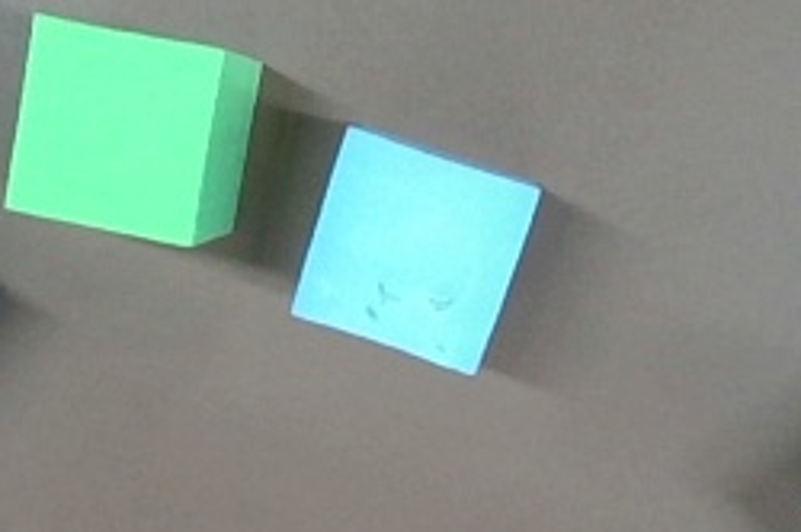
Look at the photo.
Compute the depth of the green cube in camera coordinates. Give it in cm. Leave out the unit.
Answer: 37.5
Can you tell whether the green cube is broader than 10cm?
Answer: no
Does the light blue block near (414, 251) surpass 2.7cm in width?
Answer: yes
